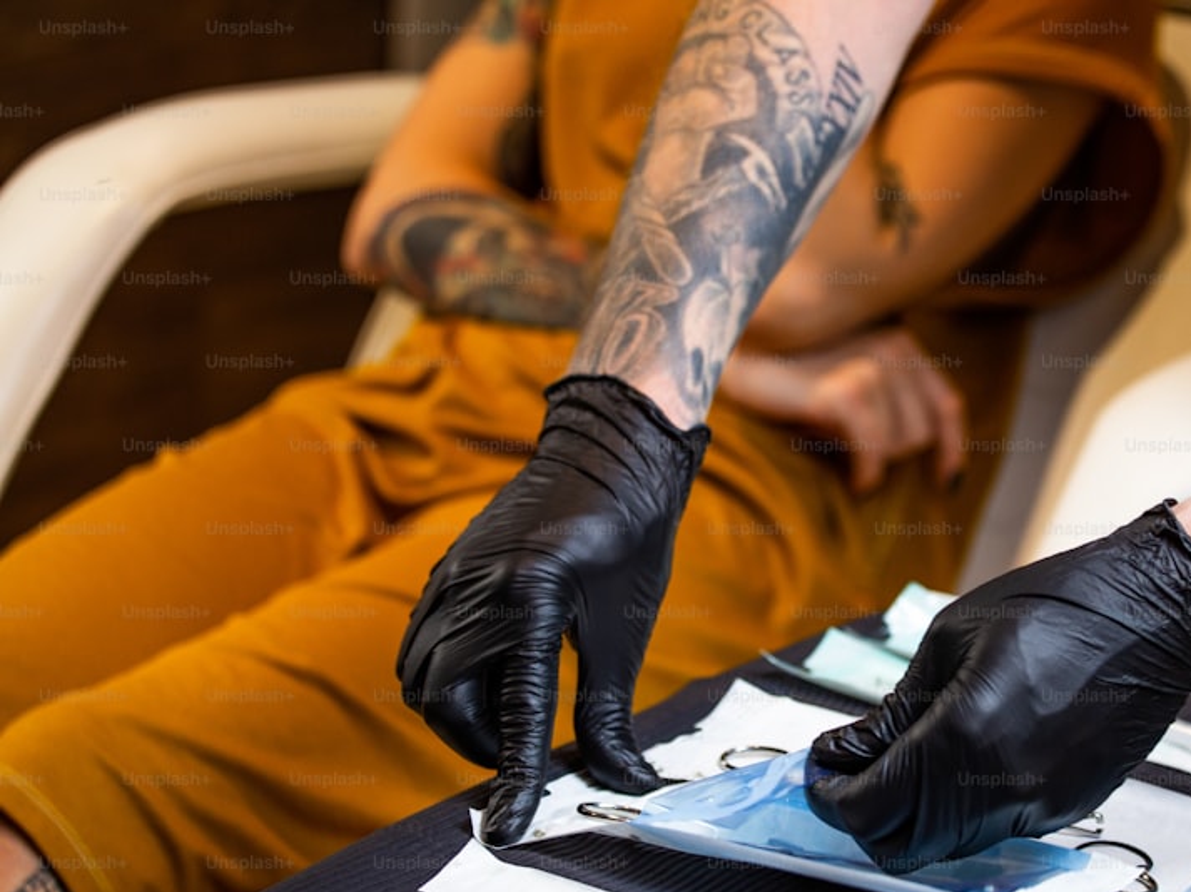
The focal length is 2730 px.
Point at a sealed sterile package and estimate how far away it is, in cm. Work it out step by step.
Pixel: (834, 856)
Opposite edges: (643, 800), (1125, 886)
Span in the image = sqrt((1125 - 643)^2 + (886 - 800)^2) = 490 px
Real span ≈ 16.6 cm
Distance = focal length * real span / span in the image = 2730 * 16.6 / 490 = 92.5 cm
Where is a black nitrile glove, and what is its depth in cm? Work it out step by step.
Pixel: (552, 593)
Opposite edges: (481, 831), (632, 390)
Span in the image = sqrt((632 - 481)^2 + (831 - 390)^2) = 466 px
Real span ≈ 17.3 cm
Distance = focal length * real span / span in the image = 2730 * 17.3 / 466 = 101.3 cm
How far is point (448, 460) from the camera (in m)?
1.392
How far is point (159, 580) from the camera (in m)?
1.317
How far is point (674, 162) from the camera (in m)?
1.129
